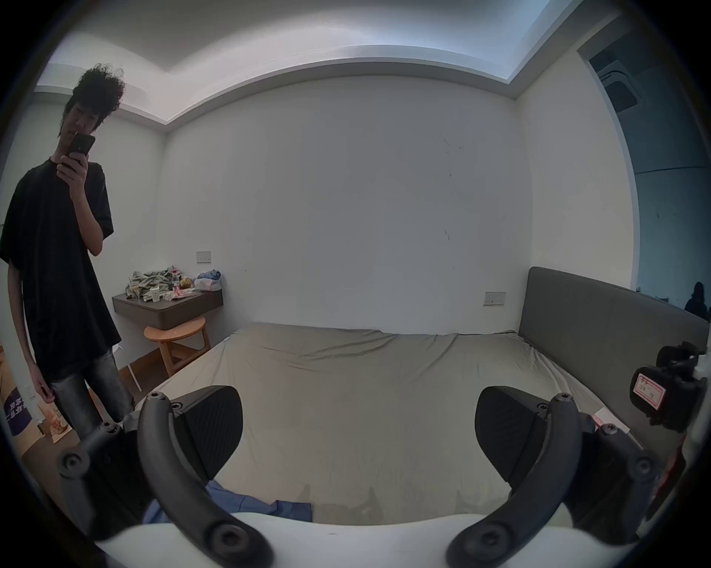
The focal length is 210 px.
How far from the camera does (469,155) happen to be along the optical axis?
109.2cm

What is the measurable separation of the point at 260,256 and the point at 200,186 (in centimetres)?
87.1

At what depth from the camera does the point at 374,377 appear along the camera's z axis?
2.946 ft

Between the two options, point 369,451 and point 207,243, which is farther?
point 207,243

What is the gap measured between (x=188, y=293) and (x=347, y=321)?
1180 mm

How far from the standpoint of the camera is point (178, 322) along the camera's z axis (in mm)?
1008

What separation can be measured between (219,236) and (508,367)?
6.829 feet

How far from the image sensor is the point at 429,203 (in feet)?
3.92

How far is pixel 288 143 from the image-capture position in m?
1.20

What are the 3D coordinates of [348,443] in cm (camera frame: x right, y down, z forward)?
(-2.2, 49.2, 53.4)

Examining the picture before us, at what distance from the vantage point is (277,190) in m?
1.27

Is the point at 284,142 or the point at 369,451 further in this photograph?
the point at 284,142

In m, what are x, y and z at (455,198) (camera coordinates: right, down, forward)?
(0.628, -0.548, 1.168)

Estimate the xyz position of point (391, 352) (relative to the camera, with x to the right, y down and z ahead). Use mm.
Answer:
(199, 375, 1111)

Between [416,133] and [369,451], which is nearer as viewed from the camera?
[369,451]

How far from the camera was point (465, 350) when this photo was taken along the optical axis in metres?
1.10

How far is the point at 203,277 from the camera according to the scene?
1.35 meters

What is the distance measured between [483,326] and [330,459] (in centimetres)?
129.6

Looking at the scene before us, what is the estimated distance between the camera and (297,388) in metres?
0.80

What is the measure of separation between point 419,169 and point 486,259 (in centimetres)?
72.6

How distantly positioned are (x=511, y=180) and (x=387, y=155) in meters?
0.89
